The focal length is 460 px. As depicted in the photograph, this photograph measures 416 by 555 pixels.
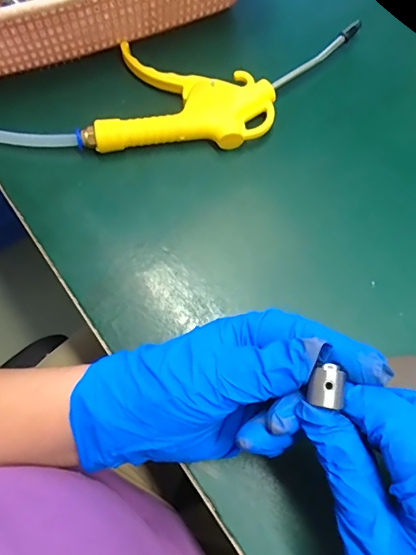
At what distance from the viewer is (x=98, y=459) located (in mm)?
245

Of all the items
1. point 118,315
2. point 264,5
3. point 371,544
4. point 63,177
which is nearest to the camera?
point 371,544

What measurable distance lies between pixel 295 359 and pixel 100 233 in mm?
176

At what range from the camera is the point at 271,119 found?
346 mm

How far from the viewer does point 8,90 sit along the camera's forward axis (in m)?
0.37

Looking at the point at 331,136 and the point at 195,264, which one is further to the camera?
the point at 331,136

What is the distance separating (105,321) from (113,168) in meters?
0.12

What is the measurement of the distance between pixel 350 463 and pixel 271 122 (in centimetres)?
25.0

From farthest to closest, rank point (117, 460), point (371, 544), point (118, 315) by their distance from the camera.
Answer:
point (118, 315) > point (117, 460) > point (371, 544)

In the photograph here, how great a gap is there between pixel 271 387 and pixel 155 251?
0.15m

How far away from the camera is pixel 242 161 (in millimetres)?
345

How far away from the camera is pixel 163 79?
0.35m

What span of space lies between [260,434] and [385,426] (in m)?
0.06

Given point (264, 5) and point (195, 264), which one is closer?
point (195, 264)

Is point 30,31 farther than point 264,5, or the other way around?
point 264,5

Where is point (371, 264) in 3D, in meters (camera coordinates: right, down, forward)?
(0.111, -0.009, 0.314)

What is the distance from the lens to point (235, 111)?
0.34 meters

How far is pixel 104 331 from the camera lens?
298 millimetres

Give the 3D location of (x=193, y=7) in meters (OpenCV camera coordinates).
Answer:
(-0.012, -0.214, 0.364)

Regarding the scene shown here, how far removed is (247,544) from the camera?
253mm

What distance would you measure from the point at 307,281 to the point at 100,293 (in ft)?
0.45

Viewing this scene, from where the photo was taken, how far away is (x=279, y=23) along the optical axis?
16.01 inches

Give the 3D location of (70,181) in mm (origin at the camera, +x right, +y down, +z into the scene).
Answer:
(-99, -70, 333)
